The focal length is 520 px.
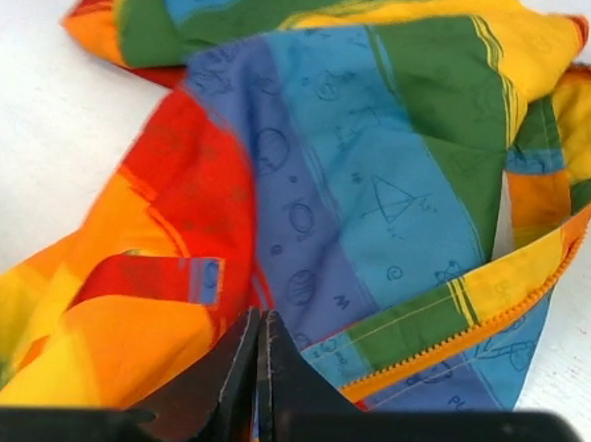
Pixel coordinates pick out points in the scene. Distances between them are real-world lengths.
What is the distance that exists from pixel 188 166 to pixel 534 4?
9.21 inches

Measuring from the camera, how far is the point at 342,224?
262 millimetres

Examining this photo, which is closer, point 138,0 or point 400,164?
point 400,164

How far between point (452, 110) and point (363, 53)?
0.176 feet

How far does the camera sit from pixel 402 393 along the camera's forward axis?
0.248 metres

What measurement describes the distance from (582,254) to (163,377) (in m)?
0.226

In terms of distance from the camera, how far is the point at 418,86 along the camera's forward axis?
256 mm

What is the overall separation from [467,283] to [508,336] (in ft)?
0.118

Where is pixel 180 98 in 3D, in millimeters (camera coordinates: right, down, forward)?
(-63, -67, 291)

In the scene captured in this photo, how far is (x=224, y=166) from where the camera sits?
27.2 cm

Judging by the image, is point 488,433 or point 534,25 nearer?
point 488,433

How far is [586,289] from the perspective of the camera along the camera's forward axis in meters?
0.275

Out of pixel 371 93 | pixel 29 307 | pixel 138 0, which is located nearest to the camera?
pixel 371 93

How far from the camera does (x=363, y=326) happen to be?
0.246 metres

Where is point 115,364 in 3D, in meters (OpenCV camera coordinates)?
(-0.071, 0.057, 0.199)

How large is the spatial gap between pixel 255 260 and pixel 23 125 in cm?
22.6

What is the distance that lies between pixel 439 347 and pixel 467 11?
0.208 m

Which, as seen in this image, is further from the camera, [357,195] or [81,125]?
[81,125]

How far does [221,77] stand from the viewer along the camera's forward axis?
0.939 feet

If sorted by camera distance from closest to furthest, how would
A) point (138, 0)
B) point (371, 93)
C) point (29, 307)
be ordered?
point (371, 93)
point (29, 307)
point (138, 0)

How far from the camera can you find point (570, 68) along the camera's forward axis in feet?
0.971

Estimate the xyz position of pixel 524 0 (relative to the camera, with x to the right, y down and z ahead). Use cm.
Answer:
(14.1, -13.5, 33.4)

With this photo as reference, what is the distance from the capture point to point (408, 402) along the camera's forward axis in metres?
0.250
